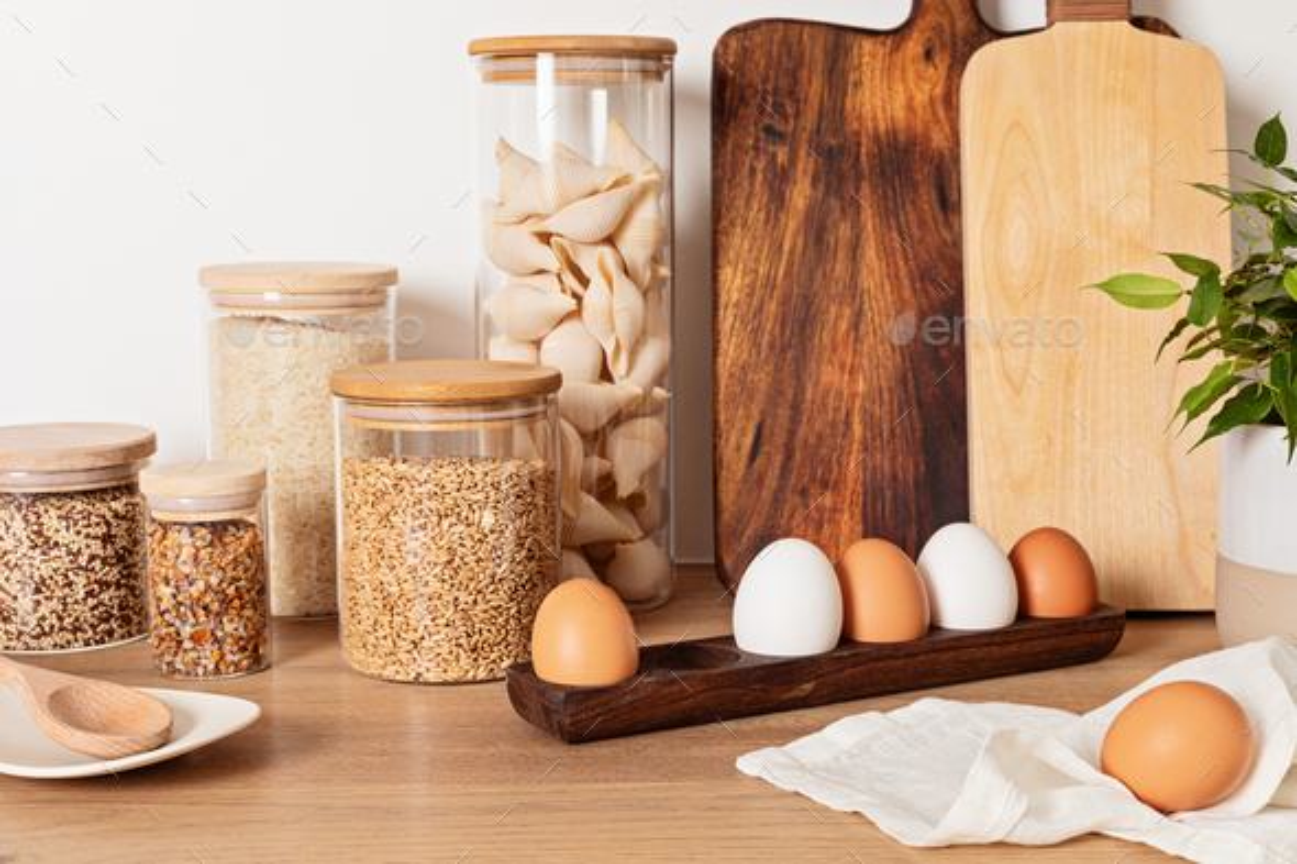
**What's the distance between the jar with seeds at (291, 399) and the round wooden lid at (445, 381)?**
5.6 inches

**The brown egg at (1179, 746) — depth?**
26.9 inches

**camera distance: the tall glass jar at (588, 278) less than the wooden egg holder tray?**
no

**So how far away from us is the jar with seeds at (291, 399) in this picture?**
36.8 inches

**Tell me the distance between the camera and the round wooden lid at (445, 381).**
32.5 inches

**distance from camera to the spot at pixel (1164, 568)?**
37.4 inches

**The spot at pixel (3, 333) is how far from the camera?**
41.3 inches

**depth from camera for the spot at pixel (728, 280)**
39.0 inches

